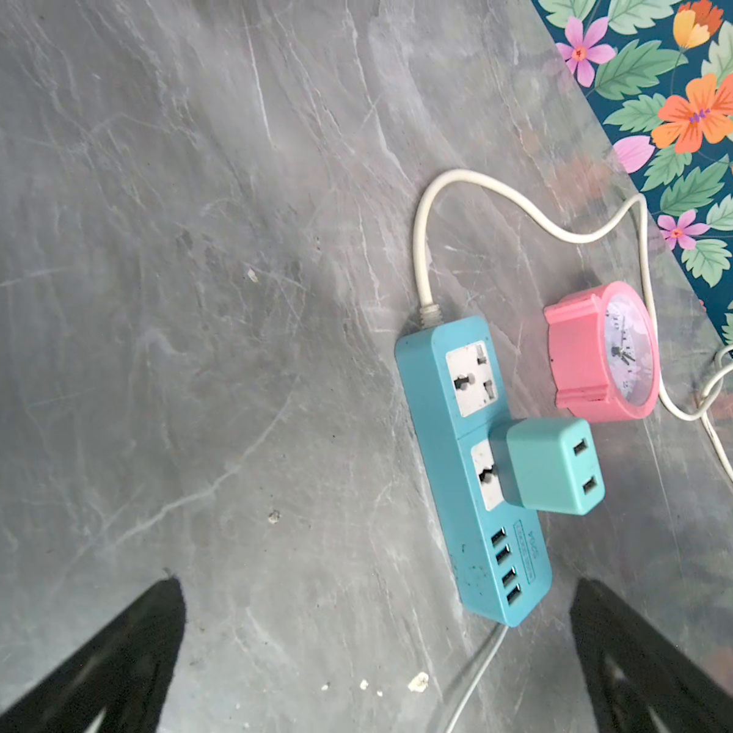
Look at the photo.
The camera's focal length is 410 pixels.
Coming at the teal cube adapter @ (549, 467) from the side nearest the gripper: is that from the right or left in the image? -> left
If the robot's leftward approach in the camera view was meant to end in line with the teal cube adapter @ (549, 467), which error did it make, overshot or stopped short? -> overshot
